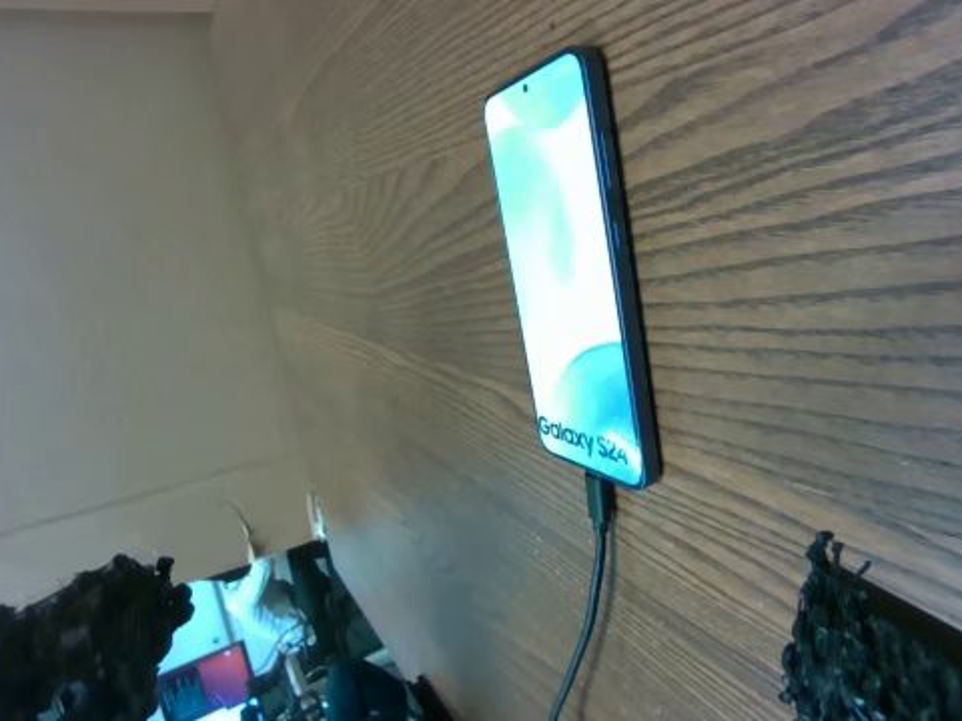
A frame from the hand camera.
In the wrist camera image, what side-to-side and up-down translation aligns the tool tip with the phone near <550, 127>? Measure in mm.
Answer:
21 mm right; 50 mm up
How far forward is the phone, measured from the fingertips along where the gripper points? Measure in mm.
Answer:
roughly 176 mm
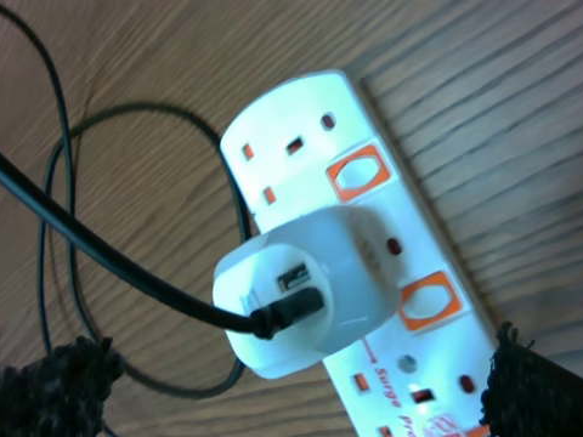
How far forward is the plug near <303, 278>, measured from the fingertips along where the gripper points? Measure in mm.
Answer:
roughly 36 mm
